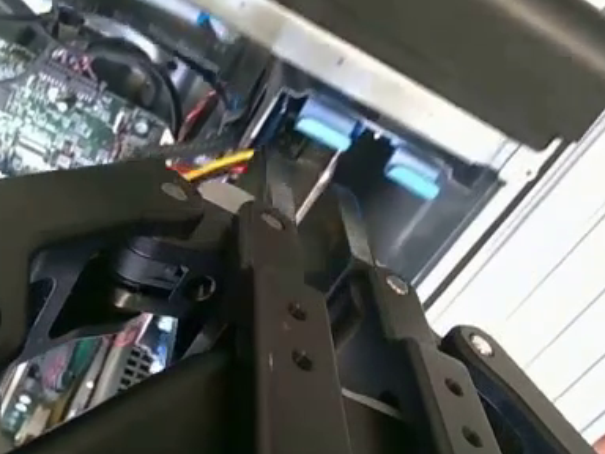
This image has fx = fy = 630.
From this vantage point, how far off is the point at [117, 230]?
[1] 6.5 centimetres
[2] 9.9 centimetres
2
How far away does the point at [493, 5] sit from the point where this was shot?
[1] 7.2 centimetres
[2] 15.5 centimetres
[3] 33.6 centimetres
2
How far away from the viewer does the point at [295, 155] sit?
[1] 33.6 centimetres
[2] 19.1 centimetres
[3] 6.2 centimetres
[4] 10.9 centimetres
2
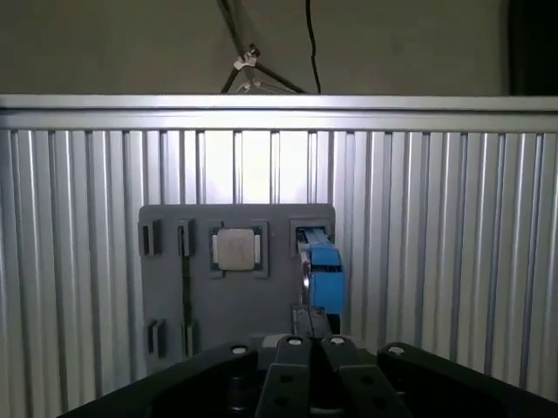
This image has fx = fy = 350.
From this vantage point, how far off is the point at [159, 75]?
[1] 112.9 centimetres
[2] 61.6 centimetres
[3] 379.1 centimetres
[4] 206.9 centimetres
1
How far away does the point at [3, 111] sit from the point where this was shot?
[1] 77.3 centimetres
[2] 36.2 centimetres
2
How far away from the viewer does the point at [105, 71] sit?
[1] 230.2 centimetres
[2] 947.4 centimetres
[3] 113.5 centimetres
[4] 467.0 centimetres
3
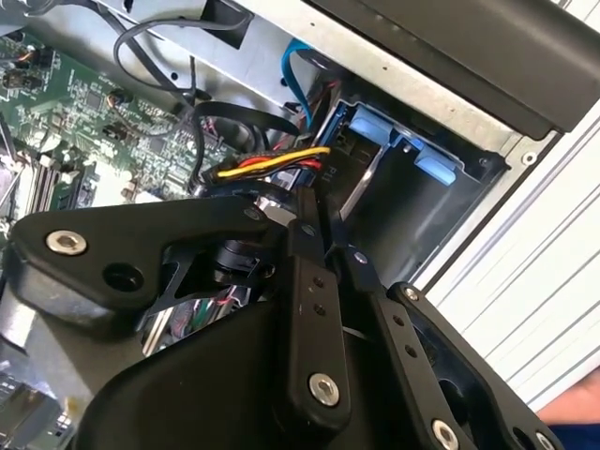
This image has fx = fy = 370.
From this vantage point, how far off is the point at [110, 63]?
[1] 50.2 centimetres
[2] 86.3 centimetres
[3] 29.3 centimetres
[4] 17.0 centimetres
3
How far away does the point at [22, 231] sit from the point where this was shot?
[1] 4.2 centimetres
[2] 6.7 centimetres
2
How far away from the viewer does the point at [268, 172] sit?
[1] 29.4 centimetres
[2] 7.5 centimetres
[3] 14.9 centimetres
3
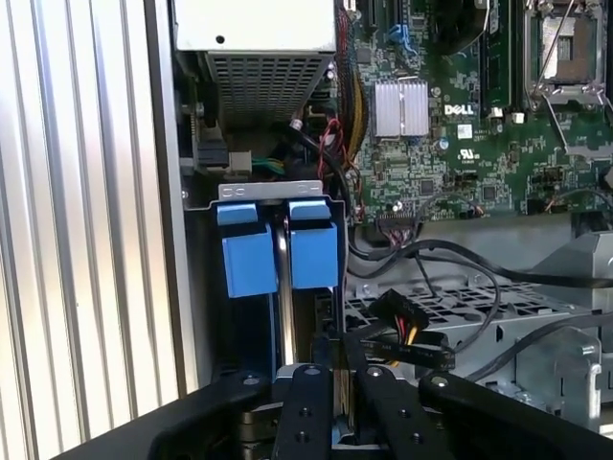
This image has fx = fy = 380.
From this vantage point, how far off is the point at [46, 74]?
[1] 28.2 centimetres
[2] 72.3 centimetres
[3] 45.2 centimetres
1
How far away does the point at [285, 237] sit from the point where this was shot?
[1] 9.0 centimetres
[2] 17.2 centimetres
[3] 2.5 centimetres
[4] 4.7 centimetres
2
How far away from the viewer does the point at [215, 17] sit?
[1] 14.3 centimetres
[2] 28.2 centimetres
1
